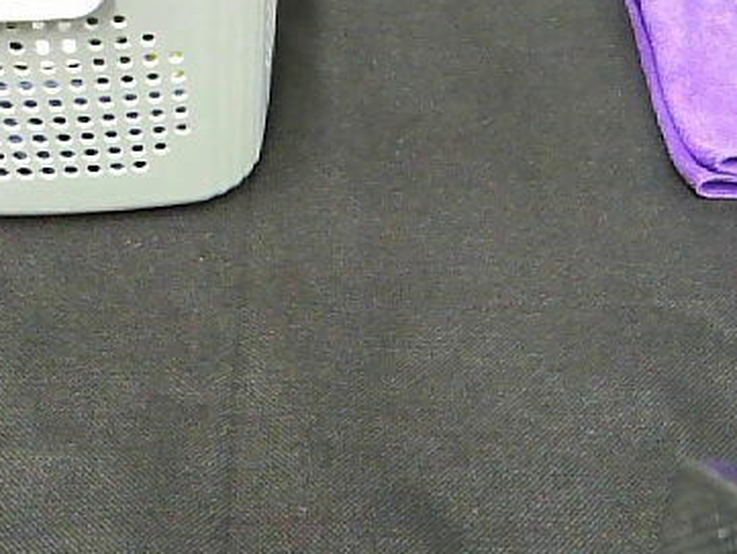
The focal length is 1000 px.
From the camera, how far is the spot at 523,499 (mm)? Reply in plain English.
The distance between the lens and the spot at 523,499 is 391 millimeters.
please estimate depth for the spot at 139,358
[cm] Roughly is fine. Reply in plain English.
Seen from the camera, the spot at 139,358 lies at a depth of 42 centimeters.
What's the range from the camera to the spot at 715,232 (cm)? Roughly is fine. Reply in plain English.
From where the picture was taken, the spot at 715,232 is about 49 centimeters away.
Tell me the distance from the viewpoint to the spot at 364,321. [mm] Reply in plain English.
Along the camera's viewing axis, the spot at 364,321 is 438 millimeters out.
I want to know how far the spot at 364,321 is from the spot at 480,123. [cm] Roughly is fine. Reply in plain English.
As the crow flies, the spot at 364,321 to the spot at 480,123 is 14 centimeters.
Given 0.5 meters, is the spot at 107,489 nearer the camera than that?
Yes
